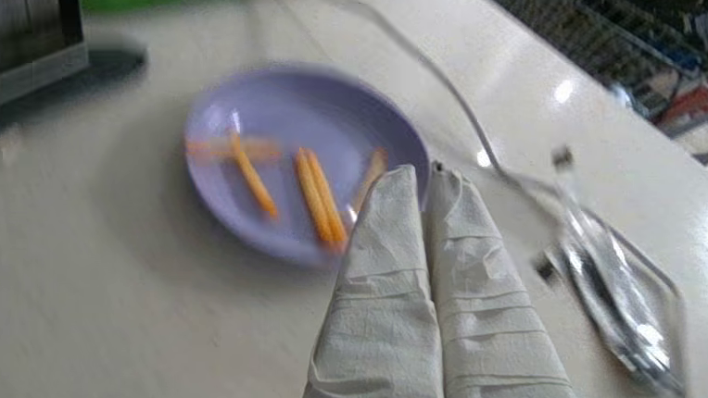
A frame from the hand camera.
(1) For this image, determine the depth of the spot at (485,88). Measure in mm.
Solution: 596 mm.
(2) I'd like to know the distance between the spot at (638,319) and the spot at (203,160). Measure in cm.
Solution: 36.5 cm.
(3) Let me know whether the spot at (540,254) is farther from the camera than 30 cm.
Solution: Yes.
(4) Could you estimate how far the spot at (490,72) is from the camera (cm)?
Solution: 61.1 cm.
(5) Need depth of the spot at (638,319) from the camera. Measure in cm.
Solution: 47.7 cm.
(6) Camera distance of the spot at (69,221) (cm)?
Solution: 40.2 cm.
